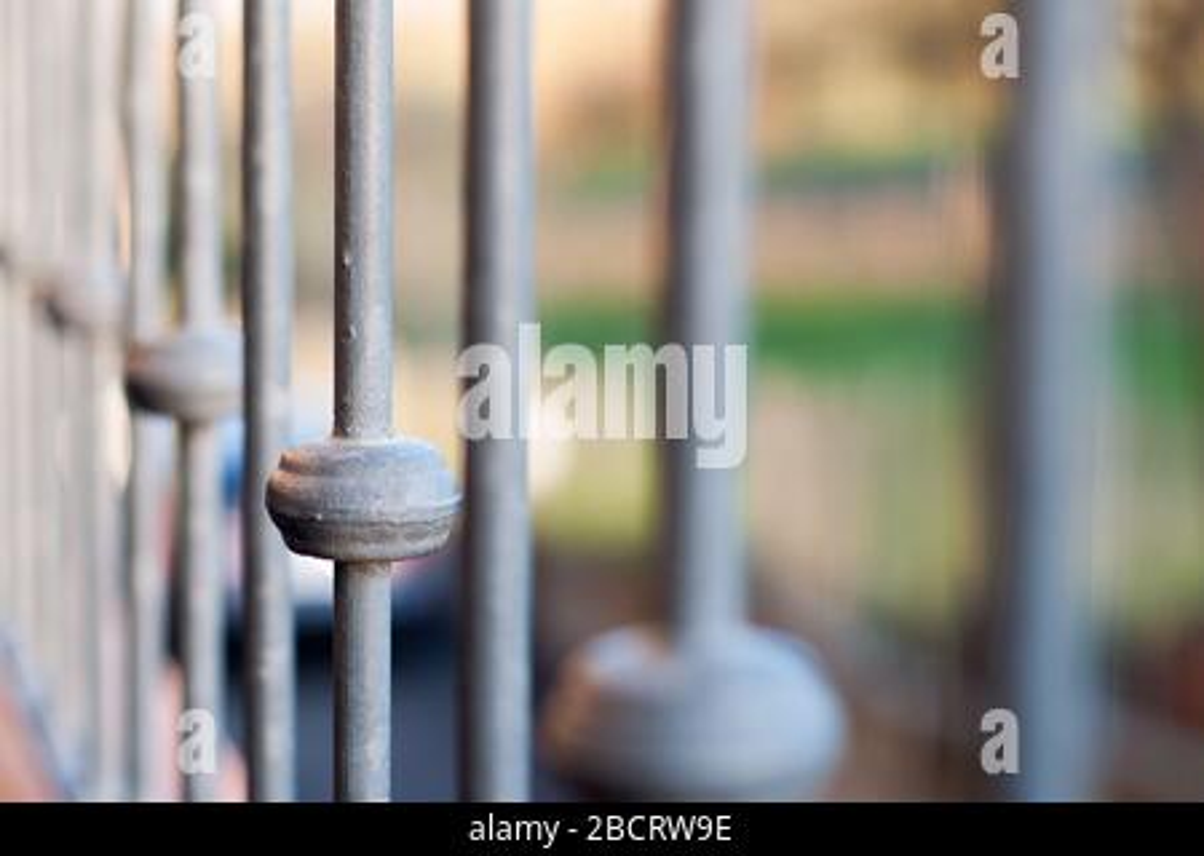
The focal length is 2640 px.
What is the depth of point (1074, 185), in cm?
62.3
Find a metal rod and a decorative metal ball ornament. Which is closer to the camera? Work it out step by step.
Metal rod: at (359, 675), depth ≈ 52.8 cm
Decorative metal ball ornament: at (694, 718), depth ≈ 46.0 cm
Compare the depths: 46.0 < 52.8
Closer: decorative metal ball ornament
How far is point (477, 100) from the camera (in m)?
0.552
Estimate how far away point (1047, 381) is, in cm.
54.3
